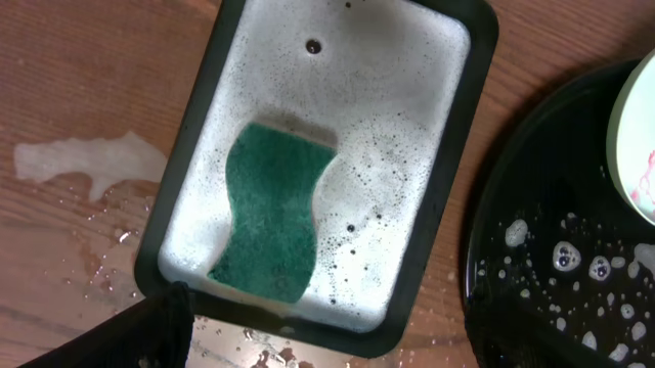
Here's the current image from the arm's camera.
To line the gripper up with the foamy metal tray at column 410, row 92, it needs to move 6.3 centimeters to the right.
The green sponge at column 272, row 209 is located 15.6 centimeters from the end effector's fingertips.
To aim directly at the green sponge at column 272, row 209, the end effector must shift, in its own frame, down.
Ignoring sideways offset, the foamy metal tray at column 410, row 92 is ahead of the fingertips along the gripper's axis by 19.2 centimeters.
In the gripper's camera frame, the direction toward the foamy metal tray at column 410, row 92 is up.
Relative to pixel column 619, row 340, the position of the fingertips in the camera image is higher.
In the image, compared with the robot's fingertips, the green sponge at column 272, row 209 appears higher.
